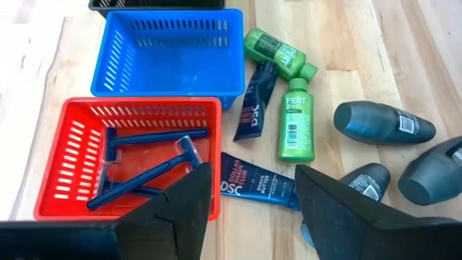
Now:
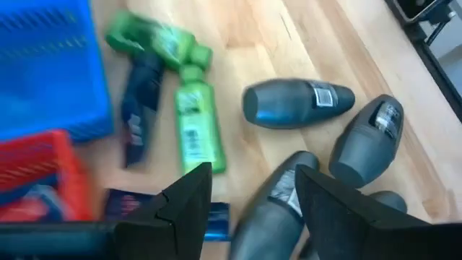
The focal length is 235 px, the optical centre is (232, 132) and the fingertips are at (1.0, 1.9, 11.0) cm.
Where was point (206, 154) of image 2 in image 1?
[301, 144]
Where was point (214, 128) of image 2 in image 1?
[310, 127]
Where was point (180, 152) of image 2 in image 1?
[281, 138]
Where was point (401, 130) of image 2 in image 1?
out of view
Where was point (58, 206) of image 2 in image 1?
[195, 153]
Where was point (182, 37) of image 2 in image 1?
[297, 56]
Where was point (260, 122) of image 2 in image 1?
[347, 132]
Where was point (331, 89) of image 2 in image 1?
[414, 120]
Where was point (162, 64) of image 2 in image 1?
[278, 73]
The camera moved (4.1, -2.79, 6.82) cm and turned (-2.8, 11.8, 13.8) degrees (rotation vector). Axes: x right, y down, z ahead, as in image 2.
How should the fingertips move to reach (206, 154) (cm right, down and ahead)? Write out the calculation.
In image 1: (301, 144)
Lens distortion: small
Corrected for the turn = (301, 144) rotated by (2.8, -11.8, -13.8) degrees = (251, 122)
Parallax in x = 251 - 206 = 45 px
Pixels from centre = 251 - 232 = 19 px
Depth = (focal length × move right - pixels from centre × move ahead) / parallax = (235 × 4.1 - 19 × 6.82) / 45 = (963.5 - 129.58) / 45 = 833.92 / 45 = 18.5 cm
Right of the camera = (x - centre x) × depth / focal length = (206 - 232) × 18.5 / 235 = -2.0 cm
Down from the camera = (y - centre y) × depth / focal length = (154 - 132) × 18.5 / 235 = 1.7 cm
From the fingertips = (right, down, depth) - fingertips = (-2.0, 1.7, 18.5) - (1.0, 1.9, 11.0) = (-3.0, -0.2, 7.5) cm
Between the fingers? no
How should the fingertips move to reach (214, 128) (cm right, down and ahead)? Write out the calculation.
In image 1: (310, 127)
Lens distortion: small
Corrected for the turn = (310, 127) rotated by (2.8, -11.8, -13.8) degrees = (255, 104)
Parallax in x = 255 - 214 = 41 px
Pixels from centre = 255 - 232 = 23 px
Depth = (focal length × move right - pixels from centre × move ahead) / parallax = (235 × 4.1 - 23 × 6.82) / 41 = (963.5 - 156.86) / 41 = 806.64 / 41 = 19.7 cm
Right of the camera = (x - centre x) × depth / focal length = (214 - 232) × 19.7 / 235 = -1.5 cm
Down from the camera = (y - centre y) × depth / focal length = (128 - 132) × 19.7 / 235 = -0.3 cm
From the fingertips = (right, down, depth) - fingertips = (-1.5, -0.3, 19.7) - (1.0, 1.9, 11.0) = (-2.5, -2.2, 8.7) cm
Between the fingers? no
